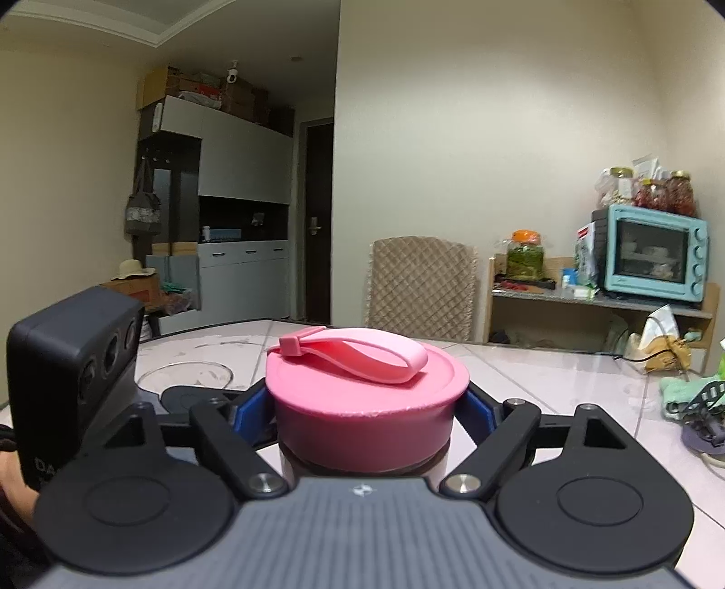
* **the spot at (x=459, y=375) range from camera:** 13.3 centimeters.
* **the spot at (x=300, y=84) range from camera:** 251.3 centimeters.
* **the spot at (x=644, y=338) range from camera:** 46.1 centimeters.
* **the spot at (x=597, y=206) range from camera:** 106.9 centimeters.
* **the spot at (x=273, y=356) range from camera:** 15.1 centimeters.
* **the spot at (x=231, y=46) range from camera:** 174.5 centimeters.
